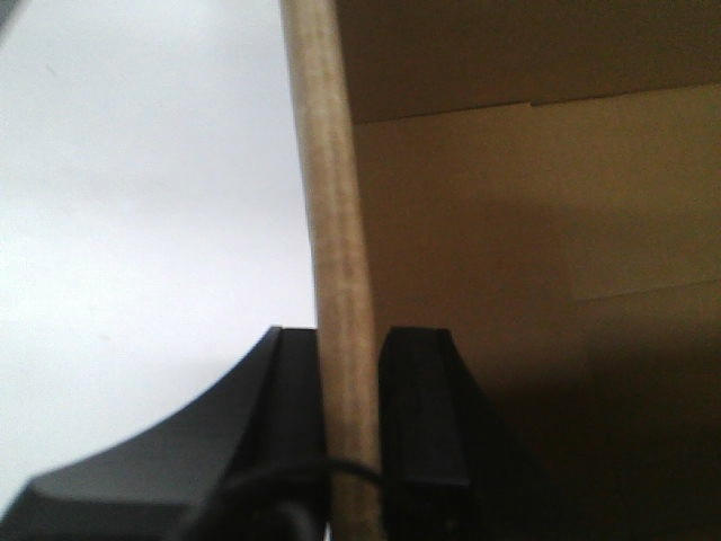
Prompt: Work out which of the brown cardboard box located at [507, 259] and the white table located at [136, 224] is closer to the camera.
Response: The brown cardboard box.

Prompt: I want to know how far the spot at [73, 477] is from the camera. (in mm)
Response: 62 mm.

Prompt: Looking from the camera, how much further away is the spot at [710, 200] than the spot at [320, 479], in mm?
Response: 273 mm.

